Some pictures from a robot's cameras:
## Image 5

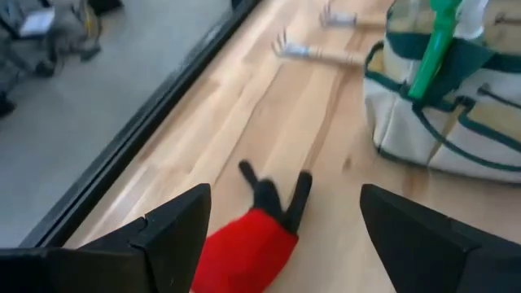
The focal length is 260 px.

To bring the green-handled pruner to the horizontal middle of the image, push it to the left.
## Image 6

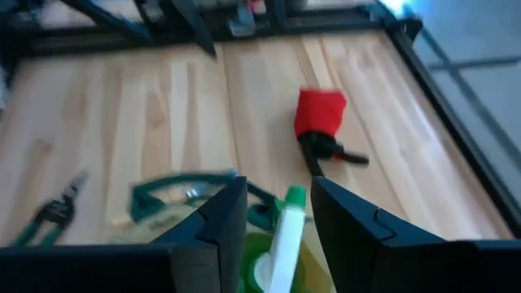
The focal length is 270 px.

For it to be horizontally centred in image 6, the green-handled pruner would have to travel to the right.
